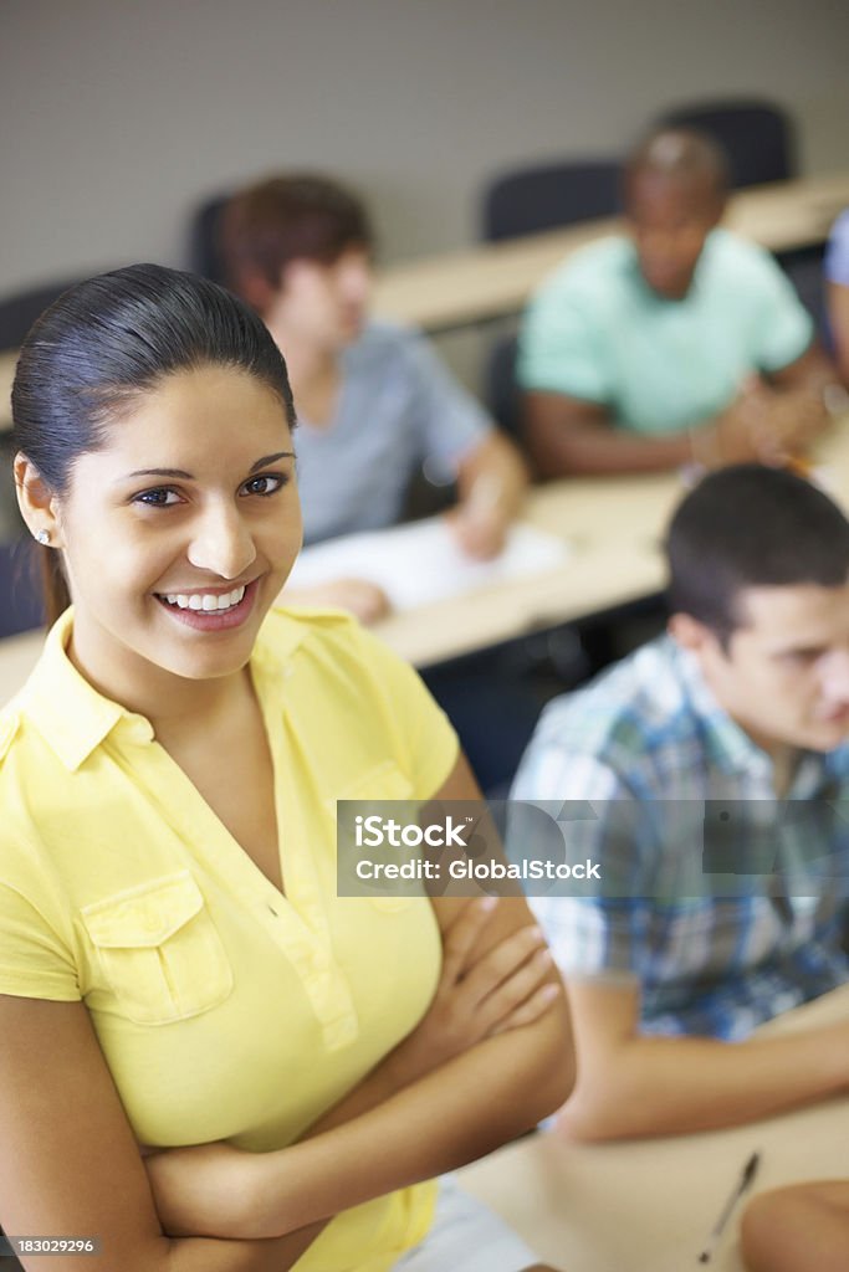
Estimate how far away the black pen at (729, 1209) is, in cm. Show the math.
Opposite edges: (759, 1152), (702, 1268)
True size across the view ≈ 9.7 cm
Size in the image = √((759 − 702)² + (1268 − 1152)²) = 129 px
Focal length ≈ 1330 px
Distance from the camera = focal length × true size / size in the image = 1330 × 9.7 / 129 = 100.0 cm
